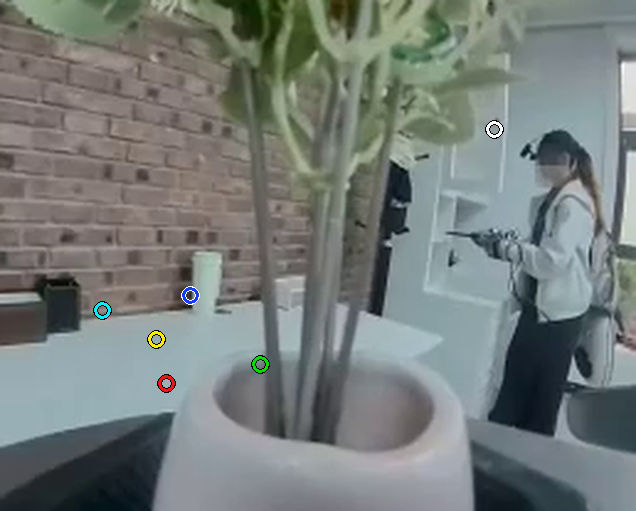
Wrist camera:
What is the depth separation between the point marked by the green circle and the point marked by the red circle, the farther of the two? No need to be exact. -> 57 centimeters.
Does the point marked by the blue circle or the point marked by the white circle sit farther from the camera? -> The point marked by the white circle.
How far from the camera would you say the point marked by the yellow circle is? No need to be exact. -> 86 centimeters.
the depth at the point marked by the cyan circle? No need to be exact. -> 93 centimeters.
